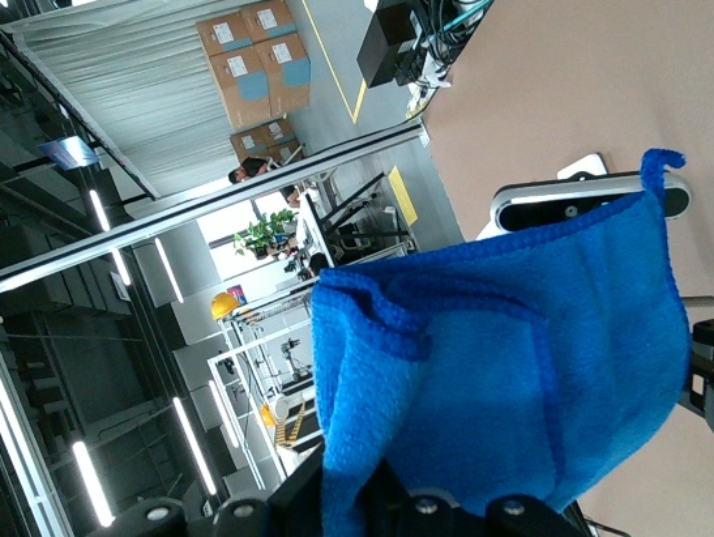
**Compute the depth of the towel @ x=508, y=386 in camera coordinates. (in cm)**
Measured from the camera, the towel @ x=508, y=386 is 16.3 cm away.

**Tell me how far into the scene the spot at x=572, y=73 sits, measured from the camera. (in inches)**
In camera coordinates, the spot at x=572, y=73 has a depth of 28.4 in.

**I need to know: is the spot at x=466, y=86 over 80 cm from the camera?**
Yes

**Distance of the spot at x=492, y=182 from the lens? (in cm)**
The range from the camera to the spot at x=492, y=182 is 105.2 cm.

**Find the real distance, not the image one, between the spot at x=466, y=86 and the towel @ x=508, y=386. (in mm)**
The towel @ x=508, y=386 lies at a distance from the spot at x=466, y=86 of about 959 mm.

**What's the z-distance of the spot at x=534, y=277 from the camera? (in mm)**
The spot at x=534, y=277 lies at roughly 176 mm from the camera.

